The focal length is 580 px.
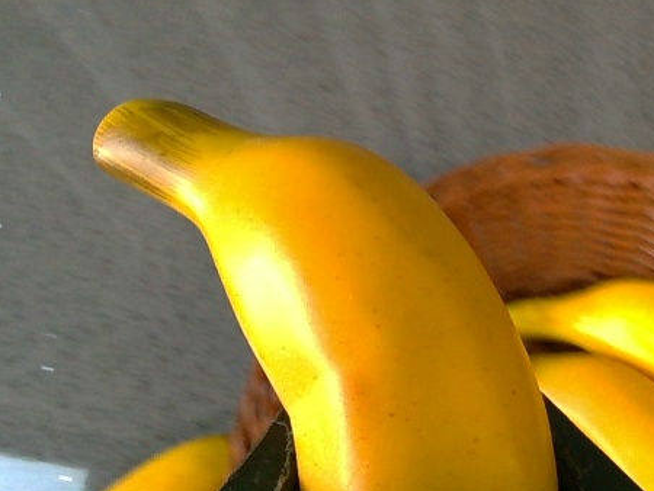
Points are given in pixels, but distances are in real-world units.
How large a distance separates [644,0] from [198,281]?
0.970 feet

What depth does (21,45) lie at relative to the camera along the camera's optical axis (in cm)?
44.8

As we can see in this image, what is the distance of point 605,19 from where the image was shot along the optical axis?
32.5 centimetres

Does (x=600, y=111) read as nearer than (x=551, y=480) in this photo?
No

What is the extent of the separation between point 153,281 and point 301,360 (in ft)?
0.831

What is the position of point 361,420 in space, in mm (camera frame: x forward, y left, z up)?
(70, -4, -22)

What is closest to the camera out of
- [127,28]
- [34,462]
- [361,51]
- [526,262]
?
[526,262]

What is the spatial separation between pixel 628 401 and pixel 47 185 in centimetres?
34.1

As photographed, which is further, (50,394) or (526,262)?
(50,394)

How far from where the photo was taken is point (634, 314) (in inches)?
7.53

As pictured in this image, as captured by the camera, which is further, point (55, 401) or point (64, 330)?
point (64, 330)

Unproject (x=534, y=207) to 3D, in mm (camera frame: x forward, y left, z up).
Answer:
(225, -82, 15)

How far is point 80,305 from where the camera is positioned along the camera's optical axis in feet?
1.042

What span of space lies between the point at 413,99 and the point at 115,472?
24.4 centimetres

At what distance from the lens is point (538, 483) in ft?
0.229

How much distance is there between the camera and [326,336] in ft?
0.244

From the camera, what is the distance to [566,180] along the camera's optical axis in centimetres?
21.4

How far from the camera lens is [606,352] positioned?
0.194 m

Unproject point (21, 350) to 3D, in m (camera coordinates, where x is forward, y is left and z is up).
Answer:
(0.313, 0.161, -0.056)

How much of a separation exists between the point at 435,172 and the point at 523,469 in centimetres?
23.9

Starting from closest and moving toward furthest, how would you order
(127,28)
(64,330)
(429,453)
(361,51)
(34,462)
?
(429,453)
(34,462)
(64,330)
(361,51)
(127,28)

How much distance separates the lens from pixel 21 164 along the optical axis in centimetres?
38.4

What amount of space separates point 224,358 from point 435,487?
0.739 ft
